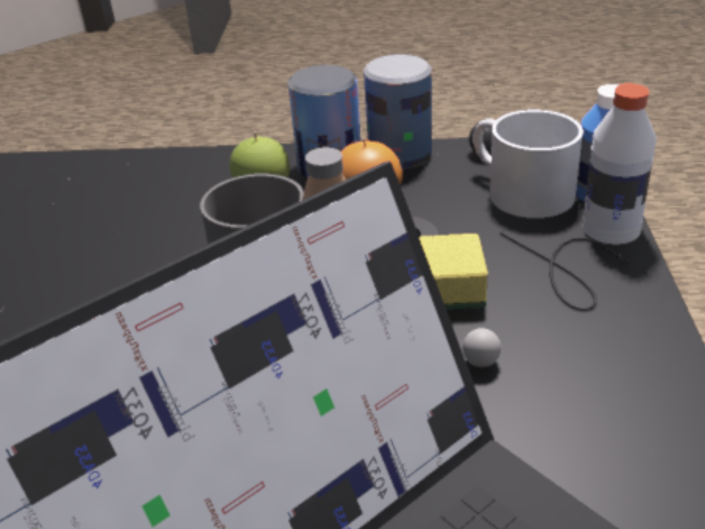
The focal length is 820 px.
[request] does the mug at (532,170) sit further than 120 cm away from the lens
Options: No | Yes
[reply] No
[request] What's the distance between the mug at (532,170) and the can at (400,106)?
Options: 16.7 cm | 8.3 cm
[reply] 16.7 cm
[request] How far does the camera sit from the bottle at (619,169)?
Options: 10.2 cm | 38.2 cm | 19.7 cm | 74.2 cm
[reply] 74.2 cm
